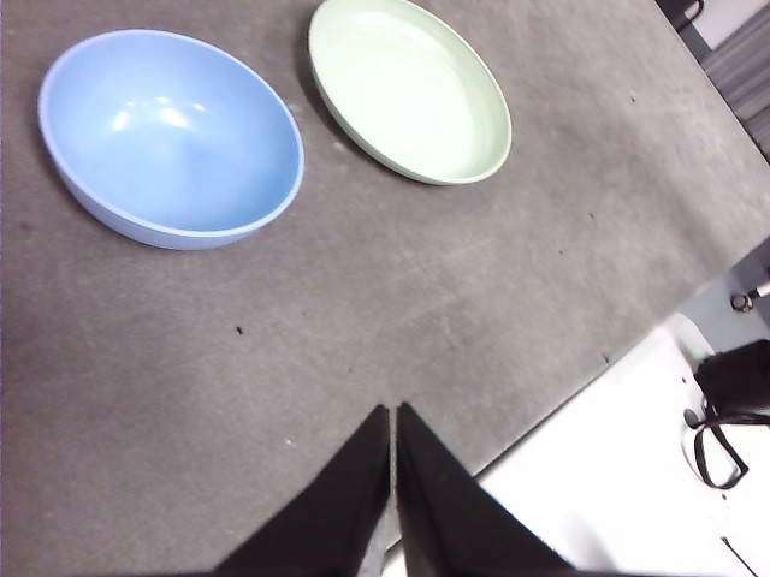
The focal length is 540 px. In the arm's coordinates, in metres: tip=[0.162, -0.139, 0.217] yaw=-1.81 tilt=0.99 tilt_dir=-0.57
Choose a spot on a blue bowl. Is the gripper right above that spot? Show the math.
Blue bowl: at (175, 144)
Spot straight below the gripper: (219, 538)
Offset right in the image ≈ -0.069 m
Offset up in the image ≈ 0.222 m
Image right, in the arm's axes = (cos(yaw), sin(yaw)) = (cos(-1.81), sin(-1.81)) = (-0.237, -0.972)
Image up, in the arm's axes = (-sin(yaw), cos(yaw)) = (0.972, -0.237)
Move = offset right × image right + offset up × image up = -0.069 × (-0.237, -0.972) + 0.222 × (0.972, -0.237) = (0.232, 0.014) m
Target = tip + move = (0.162, -0.139) + (0.232, 0.014) = (0.394, -0.125) m
Distance to move = √(0.232² + 0.014²) = 0.232 m
Lined up (within 0.02 m)? 0.232 ≥ 0.02, so no
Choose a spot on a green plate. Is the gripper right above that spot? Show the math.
Green plate: at (404, 84)
Spot straight below the gripper: (219, 538)
Offset right in the image ≈ 0.099 m
Offset up in the image ≈ 0.381 m
Image right, in the arm's axes = (cos(yaw), sin(yaw)) = (cos(-1.81), sin(-1.81)) = (-0.237, -0.972)
Image up, in the arm's axes = (-sin(yaw), cos(yaw)) = (0.972, -0.237)
Move = offset right × image right + offset up × image up = 0.099 × (-0.237, -0.972) + 0.381 × (0.972, -0.237) = (0.347, -0.187) m
Target = tip + move = (0.162, -0.139) + (0.347, -0.187) = (0.509, -0.326) m
Distance to move = √(0.347² + (-0.187)²) = 0.394 m
Lined up (within 0.02 m)? 0.394 ≥ 0.02, so no
